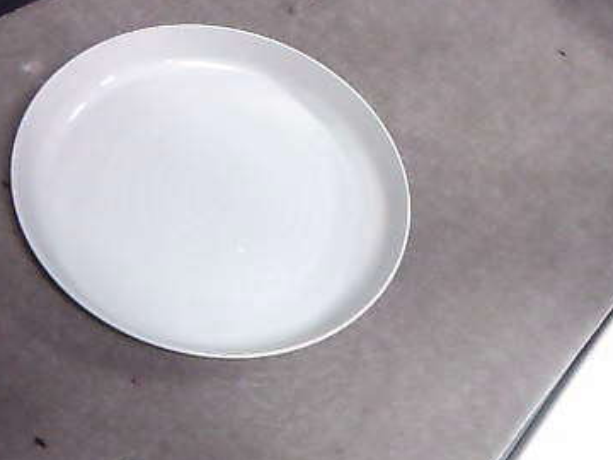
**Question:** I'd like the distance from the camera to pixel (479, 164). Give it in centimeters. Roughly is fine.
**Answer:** Depth: 45 cm.

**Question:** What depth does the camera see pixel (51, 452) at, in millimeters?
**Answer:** 324 mm, roughly.

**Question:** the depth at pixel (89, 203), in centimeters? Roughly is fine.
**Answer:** About 38 cm.

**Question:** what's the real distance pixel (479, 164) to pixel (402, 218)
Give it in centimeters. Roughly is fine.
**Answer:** I'd say 8 cm.

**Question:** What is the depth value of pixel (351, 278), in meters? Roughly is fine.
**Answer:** 0.39 m.

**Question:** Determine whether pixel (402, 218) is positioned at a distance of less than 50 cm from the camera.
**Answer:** yep

